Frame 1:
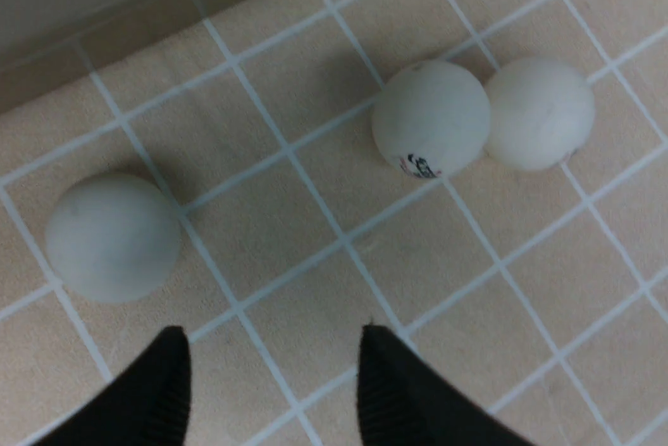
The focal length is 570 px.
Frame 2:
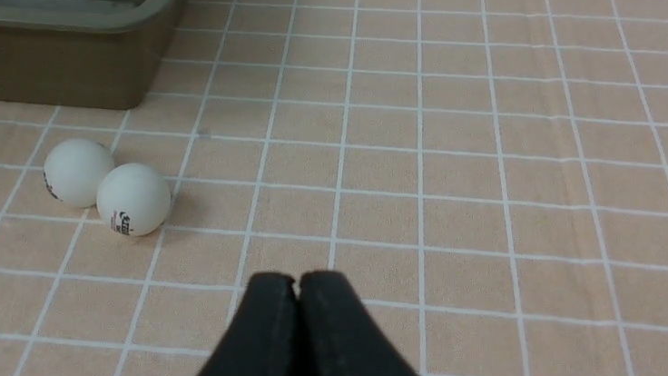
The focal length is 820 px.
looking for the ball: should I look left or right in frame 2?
left
